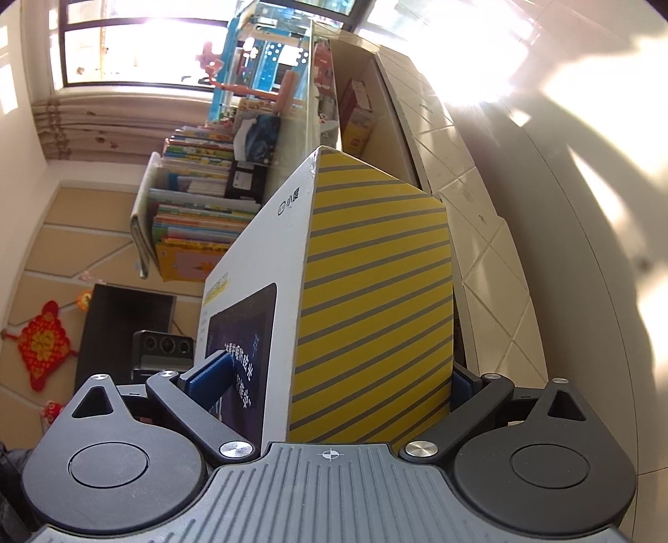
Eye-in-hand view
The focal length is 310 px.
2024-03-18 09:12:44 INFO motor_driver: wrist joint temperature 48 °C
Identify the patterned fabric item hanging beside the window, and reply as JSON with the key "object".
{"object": "curtain"}
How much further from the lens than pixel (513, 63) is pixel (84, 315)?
Around 116.2cm
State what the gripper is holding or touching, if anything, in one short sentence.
The gripper has a white and yellow striped box between its fingers.
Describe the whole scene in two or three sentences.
The photo shows a sunlit indoor space, turned on its side, with a two-fingered gripper at the bottom edge. A box sits between the gripper's fingers, with books and assorted items behind it. There is a bright window with a curtain, a tiled surface, and a red decoration on the left.
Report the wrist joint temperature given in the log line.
48 °C
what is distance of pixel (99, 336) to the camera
Around 154.1cm
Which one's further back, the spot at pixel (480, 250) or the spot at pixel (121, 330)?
The spot at pixel (121, 330)
